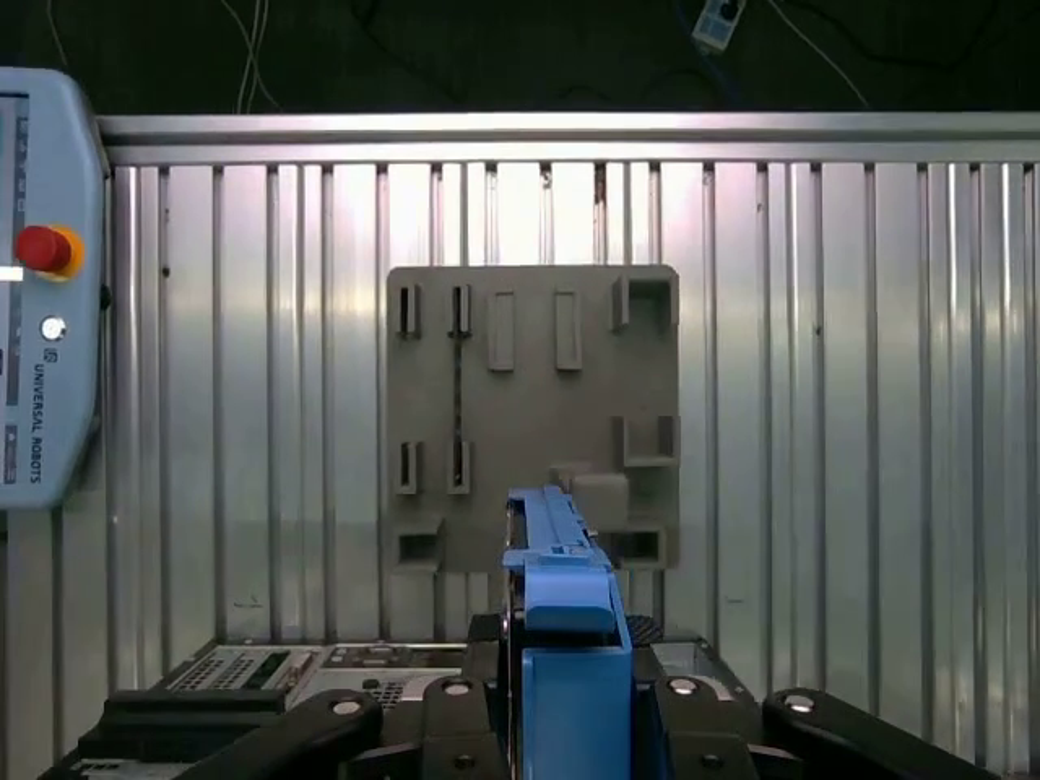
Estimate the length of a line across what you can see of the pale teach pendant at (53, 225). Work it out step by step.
Physical size ≈ 29.2 cm
Edge pixels: (53, 72), (53, 506)
Apparent size = 506 - 72 = 434 px
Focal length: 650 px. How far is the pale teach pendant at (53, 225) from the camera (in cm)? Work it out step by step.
Distance from the camera = focal length × physical size / apparent size = 650 × 29.2 / 434 = 43.7 cm
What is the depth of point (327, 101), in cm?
130.6
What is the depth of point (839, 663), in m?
0.471
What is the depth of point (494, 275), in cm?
46.2
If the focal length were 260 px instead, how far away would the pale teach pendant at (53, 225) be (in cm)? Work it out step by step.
Distance from the camera = focal length × physical size / apparent size = 260 × 29.2 / 434 = 17.5 cm
